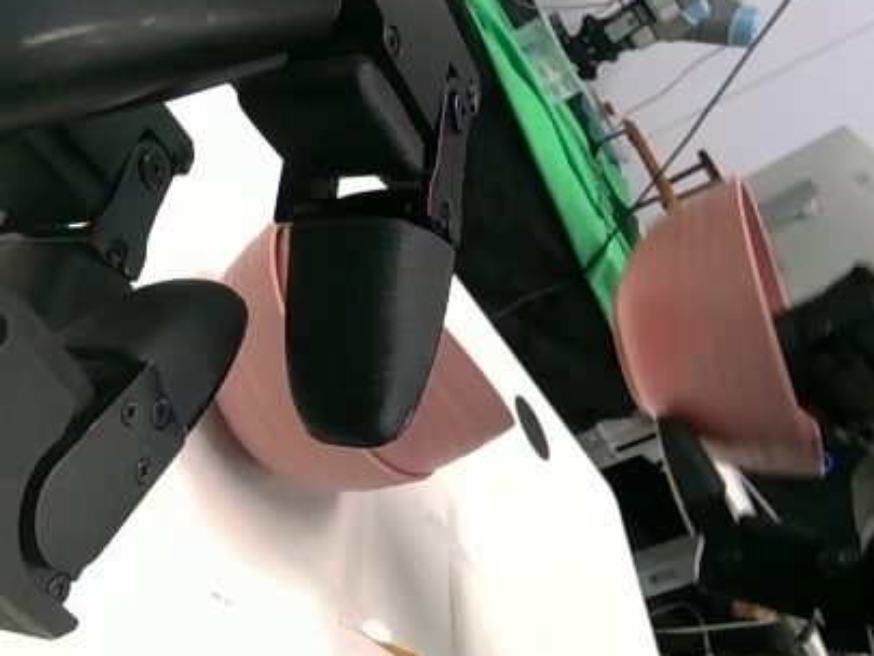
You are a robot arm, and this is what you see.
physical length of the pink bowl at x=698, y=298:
3.9 inches
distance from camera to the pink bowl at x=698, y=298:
12.5 inches
